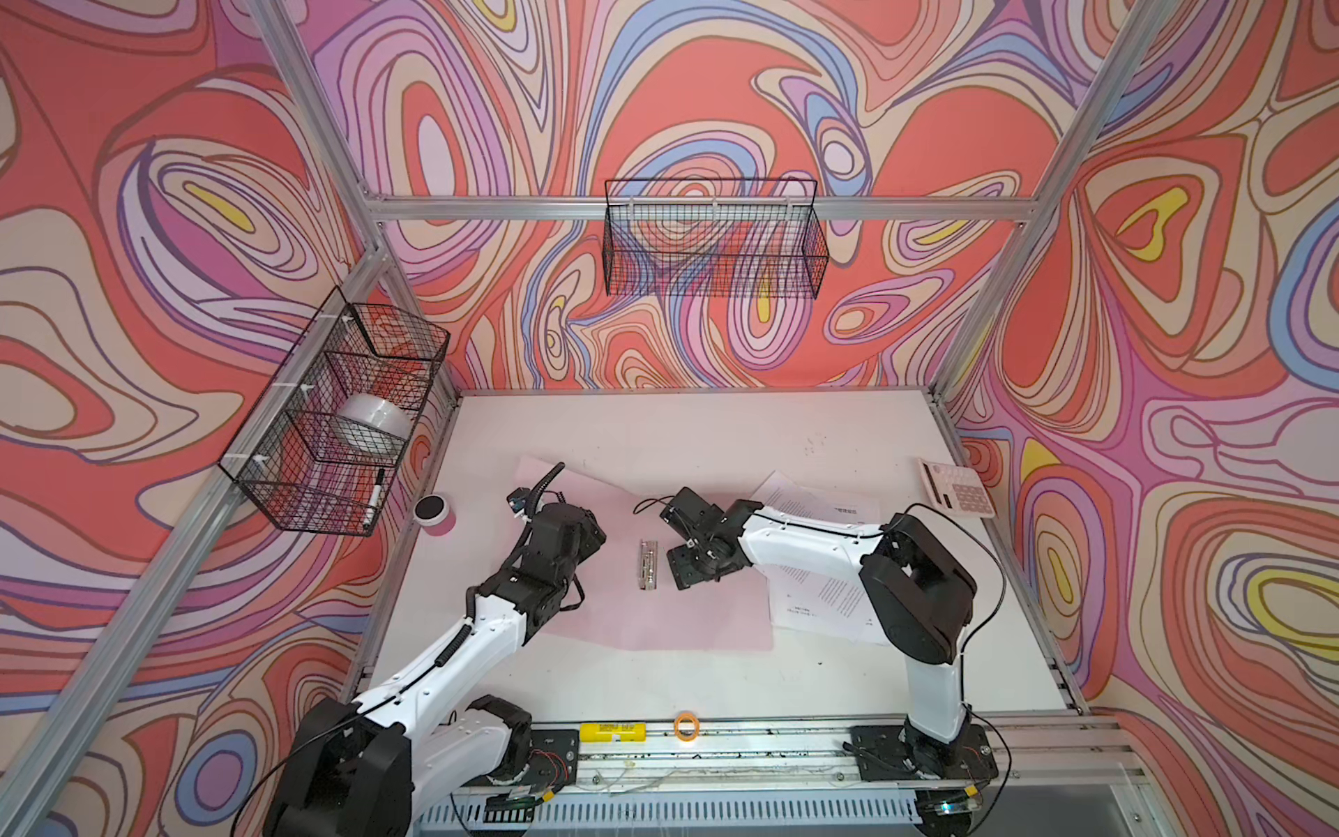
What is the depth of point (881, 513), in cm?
101.5
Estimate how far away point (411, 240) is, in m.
0.978
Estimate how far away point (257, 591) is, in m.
0.686
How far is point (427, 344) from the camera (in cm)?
89.2
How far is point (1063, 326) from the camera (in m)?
0.882
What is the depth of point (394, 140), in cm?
85.0
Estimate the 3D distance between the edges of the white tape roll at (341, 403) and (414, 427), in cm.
11.7
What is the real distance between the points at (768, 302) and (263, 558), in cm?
98.3
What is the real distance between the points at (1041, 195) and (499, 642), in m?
1.127
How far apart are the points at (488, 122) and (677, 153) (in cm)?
31.5
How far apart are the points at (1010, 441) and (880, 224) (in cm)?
50.4
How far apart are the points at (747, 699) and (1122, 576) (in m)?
0.593
